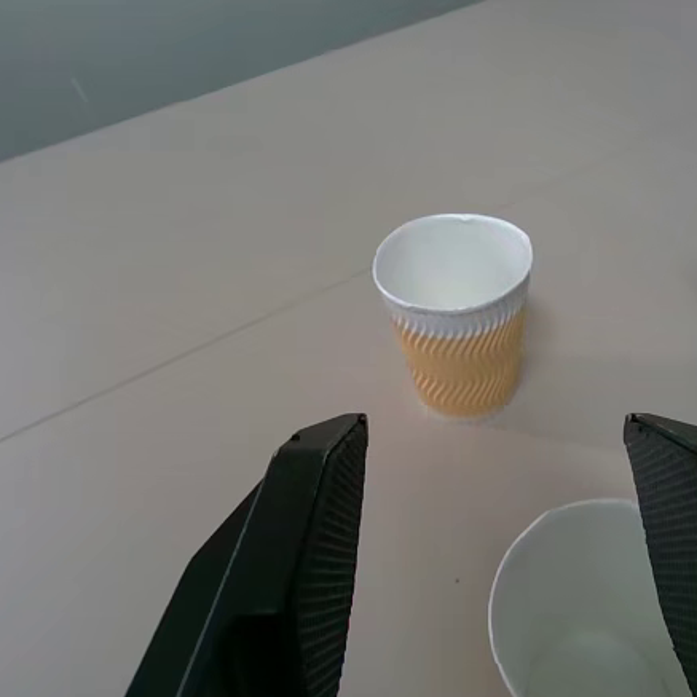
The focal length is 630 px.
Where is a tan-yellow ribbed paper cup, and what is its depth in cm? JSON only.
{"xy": [450, 271], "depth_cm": 31.6}
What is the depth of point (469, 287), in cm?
31.8
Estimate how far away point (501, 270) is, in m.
0.301
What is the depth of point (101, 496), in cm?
33.2
